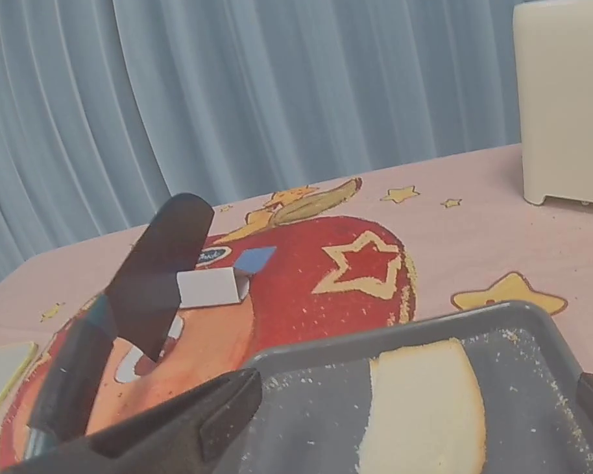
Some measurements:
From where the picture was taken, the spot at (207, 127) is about 101 centimeters away.
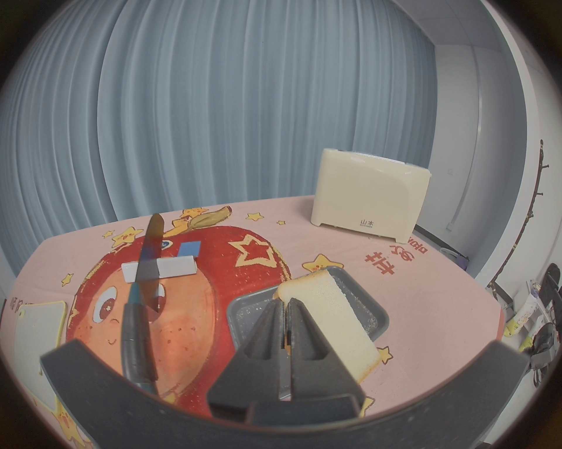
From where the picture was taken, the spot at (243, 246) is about 26 centimeters away.
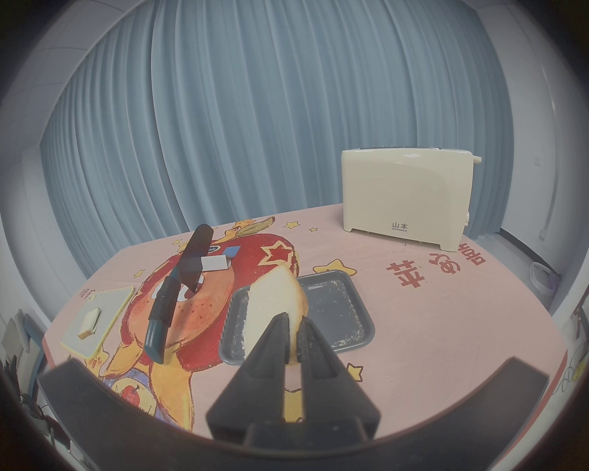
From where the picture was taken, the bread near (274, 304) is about 10 centimeters away.
